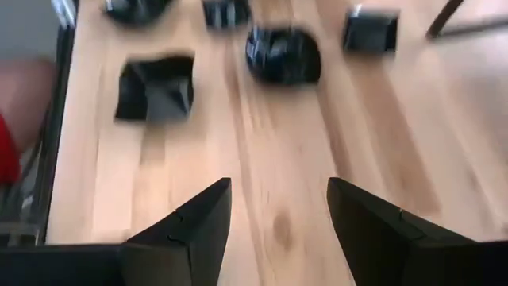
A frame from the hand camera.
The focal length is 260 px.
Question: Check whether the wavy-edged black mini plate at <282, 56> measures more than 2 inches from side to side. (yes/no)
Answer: yes

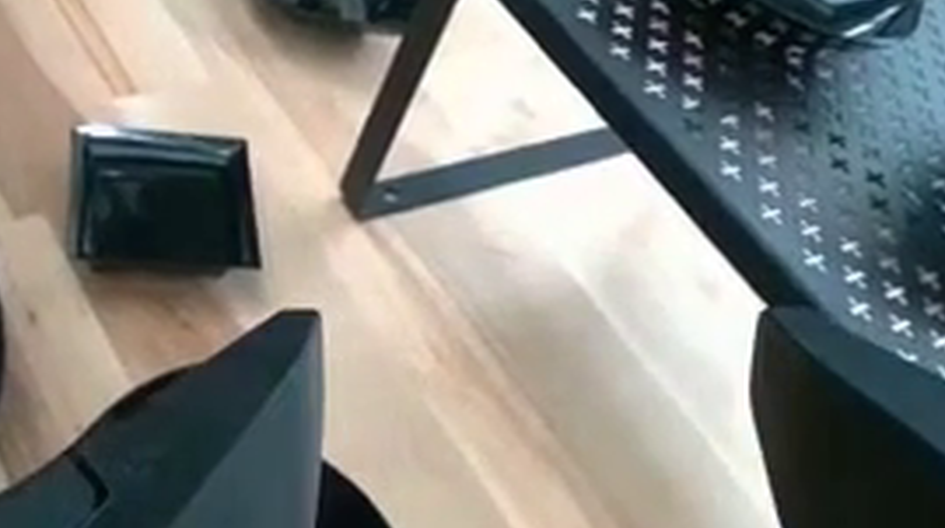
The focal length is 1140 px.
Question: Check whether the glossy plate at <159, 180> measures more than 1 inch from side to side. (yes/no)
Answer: yes

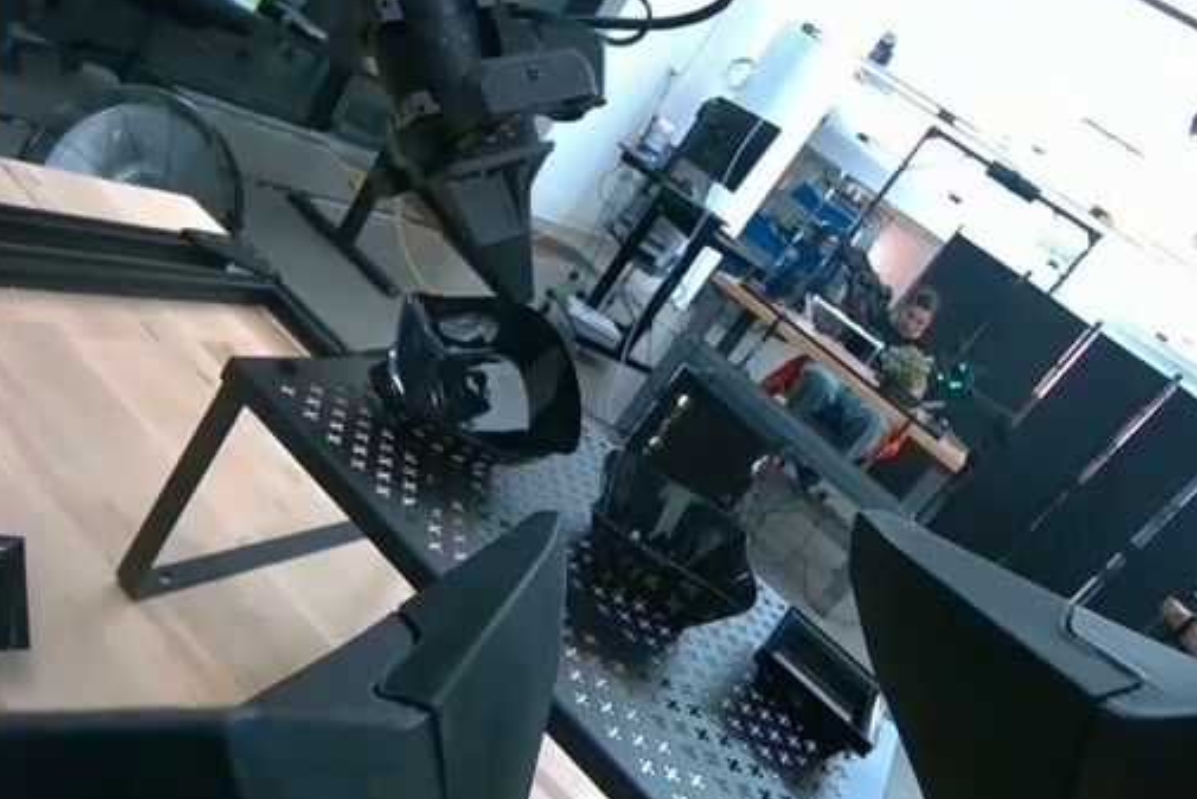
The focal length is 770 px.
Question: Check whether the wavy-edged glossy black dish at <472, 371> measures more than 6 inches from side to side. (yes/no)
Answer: no

